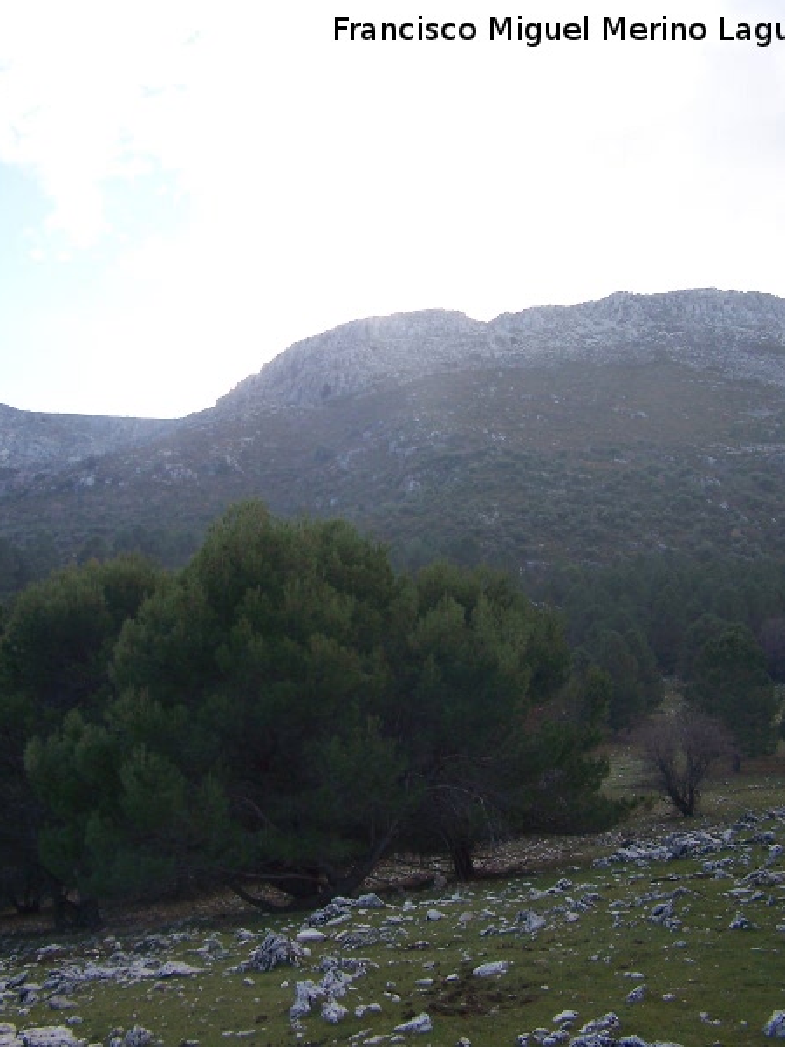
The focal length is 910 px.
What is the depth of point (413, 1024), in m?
7.258
